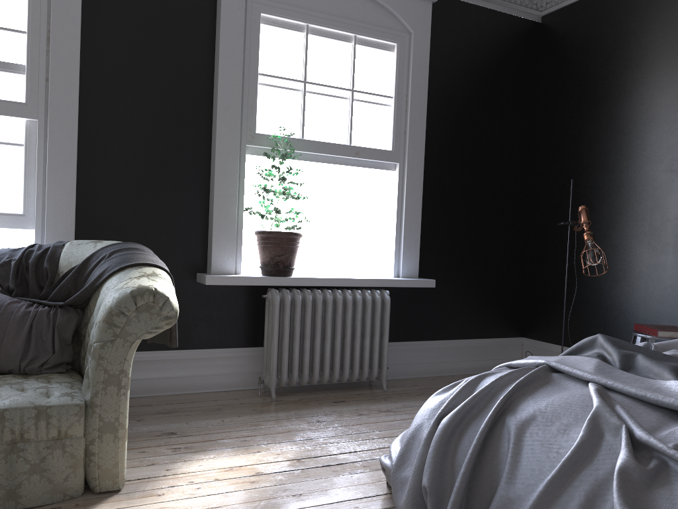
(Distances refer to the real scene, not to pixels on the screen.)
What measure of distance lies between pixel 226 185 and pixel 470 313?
2657 millimetres

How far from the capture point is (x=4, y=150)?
3838 millimetres

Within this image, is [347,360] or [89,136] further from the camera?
[347,360]

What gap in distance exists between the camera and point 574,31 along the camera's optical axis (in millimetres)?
5450

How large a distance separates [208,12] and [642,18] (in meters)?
3.49

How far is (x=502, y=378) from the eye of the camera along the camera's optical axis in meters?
2.46

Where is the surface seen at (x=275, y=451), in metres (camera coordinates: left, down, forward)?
(0.36, 1.04, 3.30)

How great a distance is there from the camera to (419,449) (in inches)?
93.3

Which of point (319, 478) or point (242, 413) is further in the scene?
point (242, 413)

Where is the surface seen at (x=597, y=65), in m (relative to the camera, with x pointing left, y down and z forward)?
(-2.29, -1.77, 5.20)

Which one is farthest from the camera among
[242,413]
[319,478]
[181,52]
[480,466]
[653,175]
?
[653,175]

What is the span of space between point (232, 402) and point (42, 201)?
1.88 metres

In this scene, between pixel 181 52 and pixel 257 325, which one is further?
pixel 257 325

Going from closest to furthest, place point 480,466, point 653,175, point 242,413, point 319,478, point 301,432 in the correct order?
1. point 480,466
2. point 319,478
3. point 301,432
4. point 242,413
5. point 653,175

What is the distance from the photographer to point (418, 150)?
5.11 metres

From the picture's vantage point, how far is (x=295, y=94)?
4.65 metres

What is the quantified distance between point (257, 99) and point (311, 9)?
0.87 m

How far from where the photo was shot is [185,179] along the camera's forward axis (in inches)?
173

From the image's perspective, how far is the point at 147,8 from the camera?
4205 mm

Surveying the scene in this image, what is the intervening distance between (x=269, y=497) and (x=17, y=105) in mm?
2941

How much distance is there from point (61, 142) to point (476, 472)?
10.8 feet

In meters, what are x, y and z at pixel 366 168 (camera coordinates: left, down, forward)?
(-0.23, -0.83, 4.99)

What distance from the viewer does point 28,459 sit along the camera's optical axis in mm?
2508
